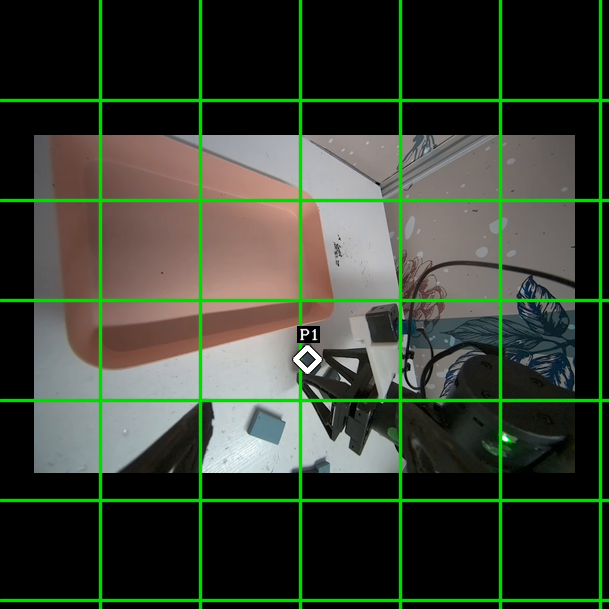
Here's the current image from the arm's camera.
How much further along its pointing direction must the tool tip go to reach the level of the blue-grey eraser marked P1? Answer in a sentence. The along-axis distance from the fingertips to the blue-grey eraser marked P1 works out to 16.2 centimetres.
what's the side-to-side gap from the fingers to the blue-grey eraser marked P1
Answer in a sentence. The side-to-side move that centers the gripper on the blue-grey eraser marked P1 is 0.7 centimetres to the right.
